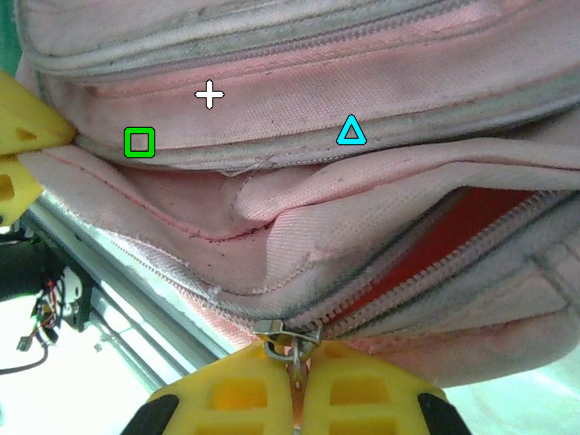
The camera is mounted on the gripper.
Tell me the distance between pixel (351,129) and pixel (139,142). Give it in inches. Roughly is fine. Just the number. 3
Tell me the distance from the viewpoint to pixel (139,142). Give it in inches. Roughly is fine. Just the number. 5
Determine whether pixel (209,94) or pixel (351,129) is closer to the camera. pixel (351,129)
